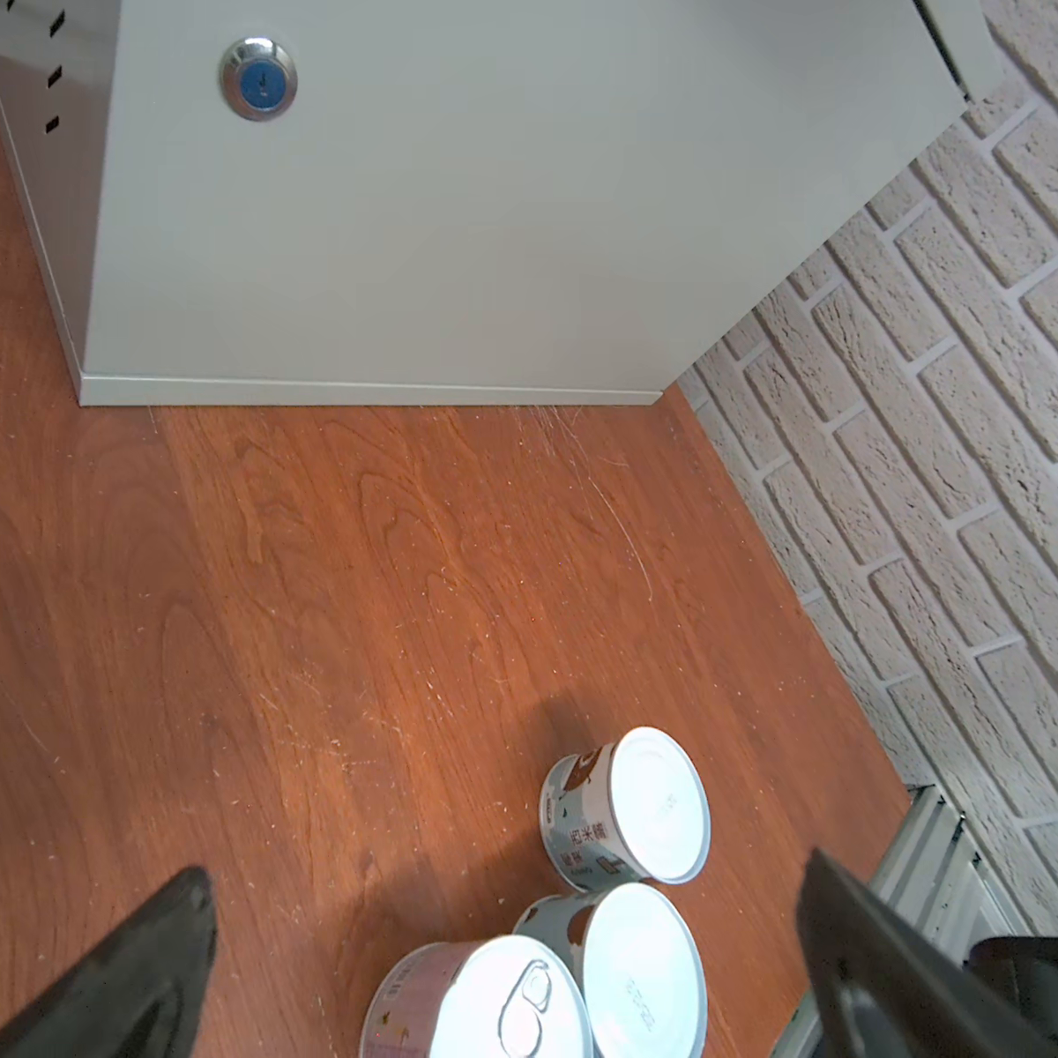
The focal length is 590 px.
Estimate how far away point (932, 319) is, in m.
0.582
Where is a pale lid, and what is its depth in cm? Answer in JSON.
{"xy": [510, 1004], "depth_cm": 23.3}
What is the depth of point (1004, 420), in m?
0.555
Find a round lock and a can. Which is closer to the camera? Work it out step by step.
Round lock: pixel (257, 71), depth: about 20.6 cm
Can: pixel (622, 813), depth: about 30.4 cm
Compare the depths: 20.6 < 30.4
Answer: round lock
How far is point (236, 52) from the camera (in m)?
0.201
